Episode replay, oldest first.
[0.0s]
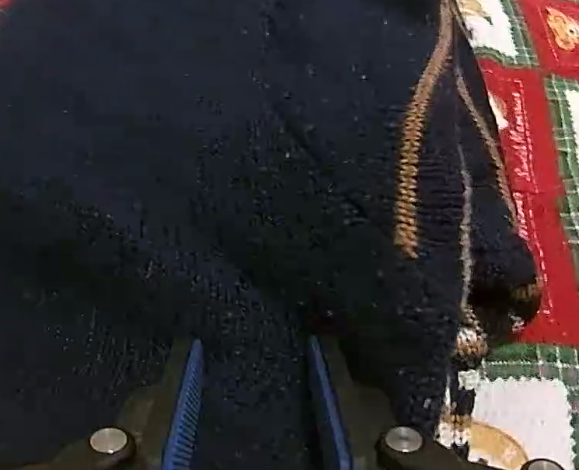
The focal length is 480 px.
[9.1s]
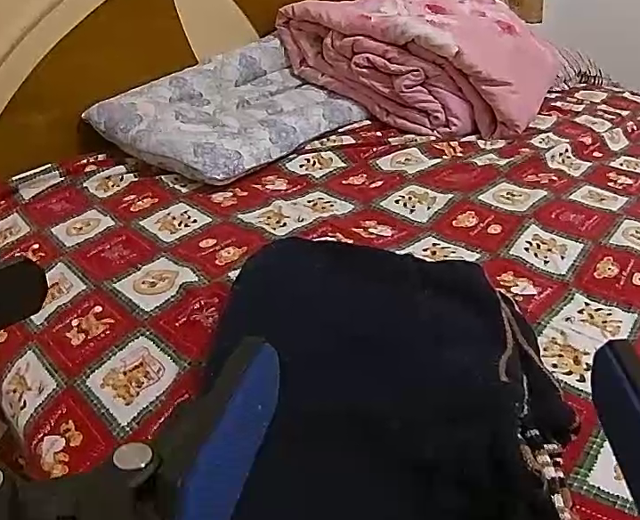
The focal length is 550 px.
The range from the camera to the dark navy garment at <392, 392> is 14 inches.
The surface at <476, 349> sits 15 inches from the camera.
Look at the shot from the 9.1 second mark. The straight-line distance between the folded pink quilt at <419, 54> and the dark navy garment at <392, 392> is 28 inches.
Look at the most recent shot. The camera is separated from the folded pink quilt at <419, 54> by 35 inches.
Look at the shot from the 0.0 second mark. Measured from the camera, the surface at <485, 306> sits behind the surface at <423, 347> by 1 inch.
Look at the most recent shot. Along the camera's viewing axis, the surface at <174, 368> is 18 inches out.
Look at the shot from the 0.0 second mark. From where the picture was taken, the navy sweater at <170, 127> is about 5 inches away.
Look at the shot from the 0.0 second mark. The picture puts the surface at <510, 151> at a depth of 7 inches.
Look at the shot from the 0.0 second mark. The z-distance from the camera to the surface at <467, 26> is 9 inches.
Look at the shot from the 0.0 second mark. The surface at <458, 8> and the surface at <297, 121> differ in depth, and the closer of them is the surface at <297, 121>.
